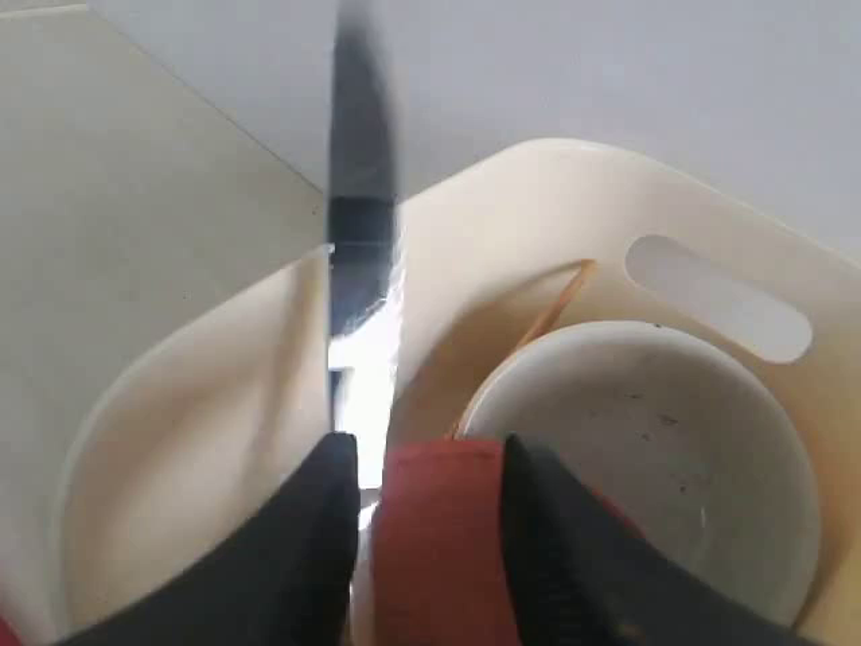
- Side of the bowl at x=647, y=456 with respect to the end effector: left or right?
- That's right.
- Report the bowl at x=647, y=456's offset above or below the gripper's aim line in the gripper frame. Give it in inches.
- Shift 3.3 in down.
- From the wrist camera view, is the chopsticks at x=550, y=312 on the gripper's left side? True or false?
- false
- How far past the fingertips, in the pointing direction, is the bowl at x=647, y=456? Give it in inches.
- 5.3 in ahead.
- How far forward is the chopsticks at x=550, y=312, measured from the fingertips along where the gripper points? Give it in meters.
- Estimated 0.174 m.
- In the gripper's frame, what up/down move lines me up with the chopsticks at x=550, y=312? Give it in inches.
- Go 1.4 in down.
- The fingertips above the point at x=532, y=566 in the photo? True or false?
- True.
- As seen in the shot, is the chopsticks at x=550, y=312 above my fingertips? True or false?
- True.
